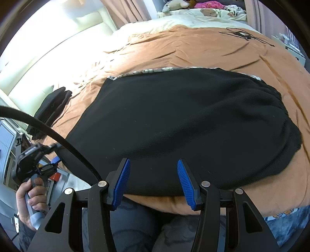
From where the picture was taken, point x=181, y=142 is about 7.3 inches away.
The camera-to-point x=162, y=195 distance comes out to 6.2 inches.
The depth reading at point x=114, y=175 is 3.2 inches.
